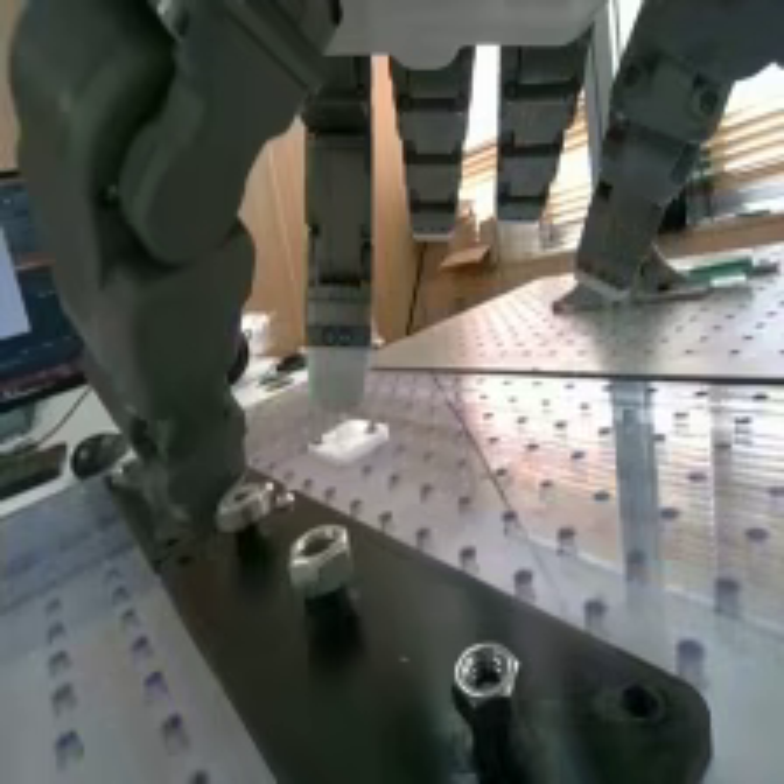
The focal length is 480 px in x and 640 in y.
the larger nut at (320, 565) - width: 2 centimeters
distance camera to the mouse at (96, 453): 69 centimeters
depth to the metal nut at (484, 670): 10 centimeters
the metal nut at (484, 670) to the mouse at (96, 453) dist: 74 centimeters
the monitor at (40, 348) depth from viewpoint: 89 centimeters
